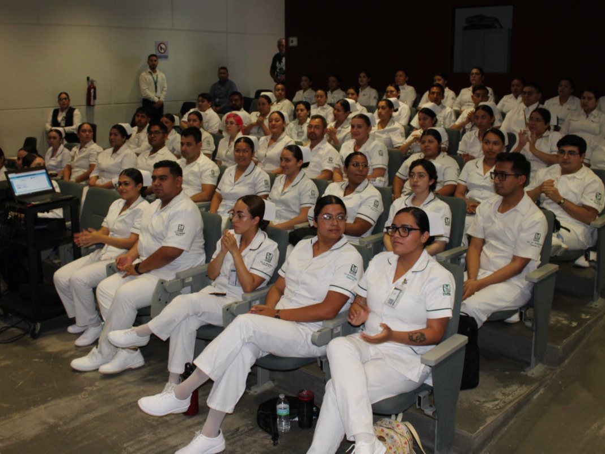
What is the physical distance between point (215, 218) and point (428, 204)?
1435 millimetres

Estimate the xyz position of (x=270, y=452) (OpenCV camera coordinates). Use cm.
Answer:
(-16, 112, 313)

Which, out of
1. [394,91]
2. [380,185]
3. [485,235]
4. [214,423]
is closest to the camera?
[214,423]

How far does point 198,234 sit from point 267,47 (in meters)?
10.1

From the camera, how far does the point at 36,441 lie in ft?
10.5

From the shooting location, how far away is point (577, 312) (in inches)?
168

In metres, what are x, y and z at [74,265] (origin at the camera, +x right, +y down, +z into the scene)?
(-1.68, 0.29, 4.61)

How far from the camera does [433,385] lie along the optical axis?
2823mm

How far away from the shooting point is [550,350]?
12.3ft

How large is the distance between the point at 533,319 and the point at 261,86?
10731mm

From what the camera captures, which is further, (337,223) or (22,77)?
(22,77)

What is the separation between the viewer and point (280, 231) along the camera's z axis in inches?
152

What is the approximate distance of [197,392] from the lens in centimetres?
343

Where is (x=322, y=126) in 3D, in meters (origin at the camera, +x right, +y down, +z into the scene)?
(0.20, -0.97, 6.11)

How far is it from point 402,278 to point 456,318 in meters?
0.32

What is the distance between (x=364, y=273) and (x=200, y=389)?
1.28 metres

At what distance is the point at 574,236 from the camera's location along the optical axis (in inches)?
174

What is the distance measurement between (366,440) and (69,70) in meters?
9.32

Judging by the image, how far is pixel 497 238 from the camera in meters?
3.96

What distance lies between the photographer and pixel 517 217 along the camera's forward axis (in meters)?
3.86

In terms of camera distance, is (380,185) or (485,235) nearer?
(485,235)

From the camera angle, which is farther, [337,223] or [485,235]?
[485,235]

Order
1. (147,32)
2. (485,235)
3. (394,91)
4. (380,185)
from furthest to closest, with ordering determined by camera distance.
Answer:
1. (147,32)
2. (394,91)
3. (380,185)
4. (485,235)
